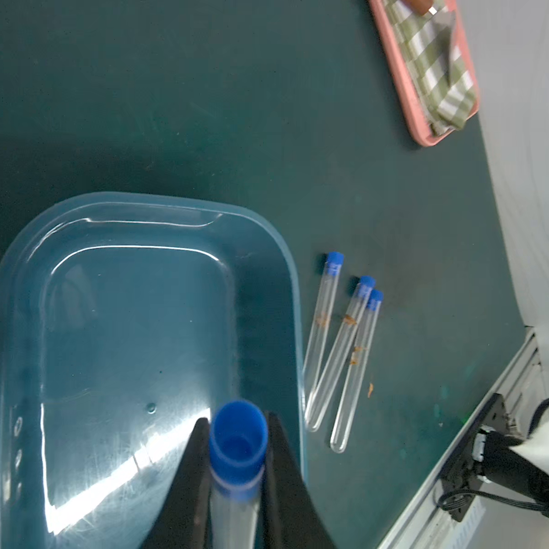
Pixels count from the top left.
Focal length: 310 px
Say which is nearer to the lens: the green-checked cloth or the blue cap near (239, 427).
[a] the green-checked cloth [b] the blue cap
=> b
